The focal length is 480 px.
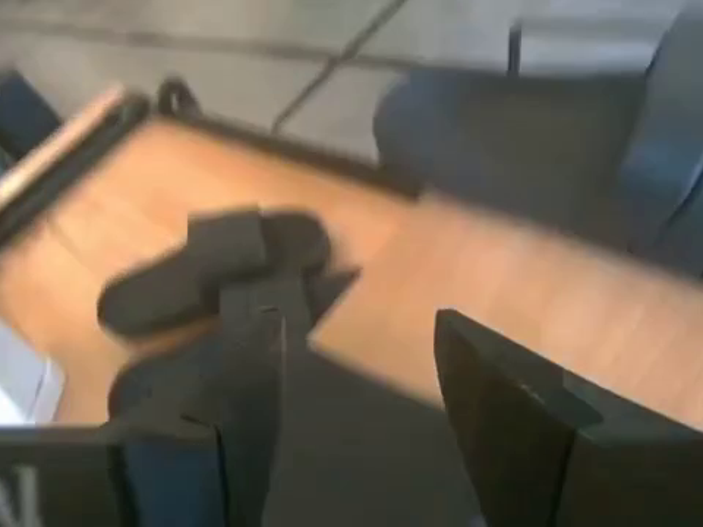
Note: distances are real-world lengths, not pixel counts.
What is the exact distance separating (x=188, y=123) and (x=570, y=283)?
0.610 m

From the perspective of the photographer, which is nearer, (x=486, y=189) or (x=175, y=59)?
(x=486, y=189)

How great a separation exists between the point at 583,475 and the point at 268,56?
113.75 inches

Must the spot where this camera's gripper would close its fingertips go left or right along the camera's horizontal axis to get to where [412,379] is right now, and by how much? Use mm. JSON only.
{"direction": "right", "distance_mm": 23}

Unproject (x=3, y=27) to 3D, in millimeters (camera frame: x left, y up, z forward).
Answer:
(3628, 2472, 4635)

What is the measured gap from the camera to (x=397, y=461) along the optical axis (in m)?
0.180

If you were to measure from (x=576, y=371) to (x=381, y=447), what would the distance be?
0.257 ft

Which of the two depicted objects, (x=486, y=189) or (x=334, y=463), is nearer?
(x=334, y=463)

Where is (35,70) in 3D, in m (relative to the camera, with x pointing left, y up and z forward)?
(2.685, 1.641, 3.808)

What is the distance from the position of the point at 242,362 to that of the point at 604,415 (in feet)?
0.171

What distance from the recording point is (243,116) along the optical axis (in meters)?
2.340

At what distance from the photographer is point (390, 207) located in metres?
0.458

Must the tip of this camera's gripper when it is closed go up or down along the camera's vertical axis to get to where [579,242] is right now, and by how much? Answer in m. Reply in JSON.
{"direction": "up", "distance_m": 0.027}

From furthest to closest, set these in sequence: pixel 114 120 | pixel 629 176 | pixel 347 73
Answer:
pixel 347 73 → pixel 114 120 → pixel 629 176

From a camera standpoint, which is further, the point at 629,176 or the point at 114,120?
the point at 114,120

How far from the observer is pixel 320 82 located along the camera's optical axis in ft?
7.529

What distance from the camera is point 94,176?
2.219ft

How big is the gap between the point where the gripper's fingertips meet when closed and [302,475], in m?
0.102

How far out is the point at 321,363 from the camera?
0.710ft

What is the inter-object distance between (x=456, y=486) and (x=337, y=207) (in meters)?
0.342

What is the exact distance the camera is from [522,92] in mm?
231

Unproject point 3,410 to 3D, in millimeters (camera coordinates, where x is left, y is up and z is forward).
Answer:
(300, -127, 384)

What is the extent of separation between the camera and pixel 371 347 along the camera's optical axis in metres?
0.215

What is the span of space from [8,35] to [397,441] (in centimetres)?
604.1

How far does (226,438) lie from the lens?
6.3cm

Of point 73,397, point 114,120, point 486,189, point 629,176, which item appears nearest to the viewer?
point 629,176

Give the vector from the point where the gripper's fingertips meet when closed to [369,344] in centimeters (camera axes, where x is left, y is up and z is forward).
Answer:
(-0.6, -1.8, 10.6)
